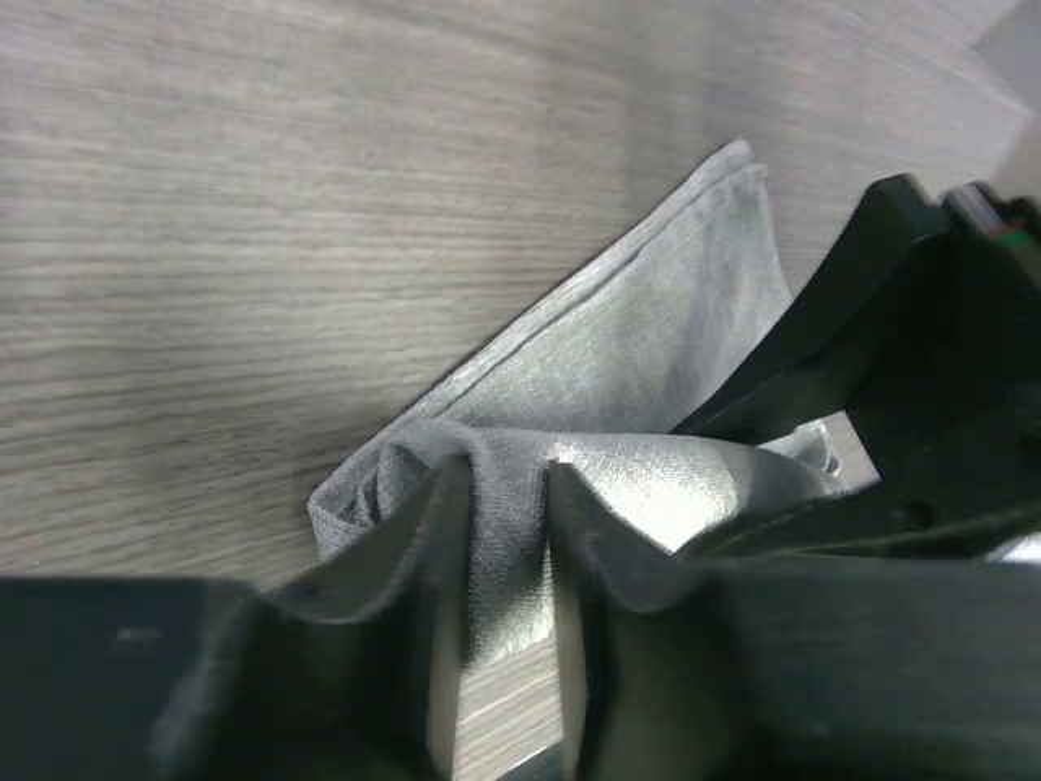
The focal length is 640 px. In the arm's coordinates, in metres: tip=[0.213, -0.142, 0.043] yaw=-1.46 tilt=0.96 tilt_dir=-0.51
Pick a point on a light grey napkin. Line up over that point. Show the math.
Light grey napkin: at (588, 383)
Where the gripper would land: (507, 472)
Error right in the picture ≈ 0.061 m
Error up in the picture ≈ 0.013 m
Picture right, in the arm's axes = (cos(yaw), sin(yaw)) = (cos(-1.46), sin(-1.46)) = (0.111, -0.994)
Picture up, in the arm's axes = (-sin(yaw), cos(yaw)) = (0.994, 0.111)
Move = error right × picture right + error up × picture up = 0.061 × (0.111, -0.994) + 0.013 × (0.994, 0.111) = (0.020, -0.059) m
Target = tip + move = (0.213, -0.142) + (0.020, -0.059) = (0.233, -0.201) m
Distance to move = √(0.020² + (-0.059)²) = 0.062 m
Lined up before moving (within 0.02 m)? 0.062 ≥ 0.02, so no
